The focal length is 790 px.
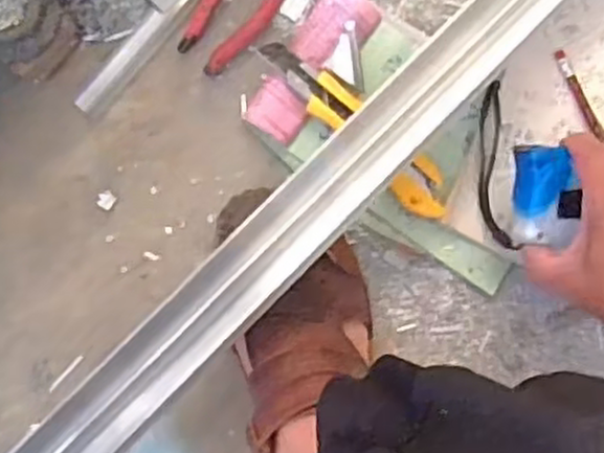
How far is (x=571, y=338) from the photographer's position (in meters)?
0.630

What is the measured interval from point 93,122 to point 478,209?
288mm

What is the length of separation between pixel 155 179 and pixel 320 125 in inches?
4.93

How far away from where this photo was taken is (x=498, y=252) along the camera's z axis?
601 mm

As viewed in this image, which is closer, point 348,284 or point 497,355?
point 348,284

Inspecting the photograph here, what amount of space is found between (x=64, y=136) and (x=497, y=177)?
1.027ft

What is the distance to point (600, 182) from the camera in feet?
1.650

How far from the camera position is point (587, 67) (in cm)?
58.6

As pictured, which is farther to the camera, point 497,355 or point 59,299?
point 497,355

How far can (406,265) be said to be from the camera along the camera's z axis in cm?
59.3

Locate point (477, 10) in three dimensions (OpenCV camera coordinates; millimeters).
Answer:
(113, -139, 504)

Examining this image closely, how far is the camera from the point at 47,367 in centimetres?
55.5

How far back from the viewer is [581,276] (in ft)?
1.630

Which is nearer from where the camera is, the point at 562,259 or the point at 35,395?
the point at 562,259

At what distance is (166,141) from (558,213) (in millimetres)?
276

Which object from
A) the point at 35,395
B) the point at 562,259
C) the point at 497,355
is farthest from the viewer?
the point at 497,355

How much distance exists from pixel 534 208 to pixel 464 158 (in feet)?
0.237

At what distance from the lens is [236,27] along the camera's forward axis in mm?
559

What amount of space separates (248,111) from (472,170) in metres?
0.172

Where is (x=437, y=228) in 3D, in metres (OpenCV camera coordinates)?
(0.102, 0.001, 0.597)

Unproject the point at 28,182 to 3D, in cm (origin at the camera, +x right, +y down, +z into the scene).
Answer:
(-19.1, -3.1, 54.5)

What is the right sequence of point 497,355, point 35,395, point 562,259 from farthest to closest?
point 497,355 → point 35,395 → point 562,259

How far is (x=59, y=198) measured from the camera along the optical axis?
550 mm
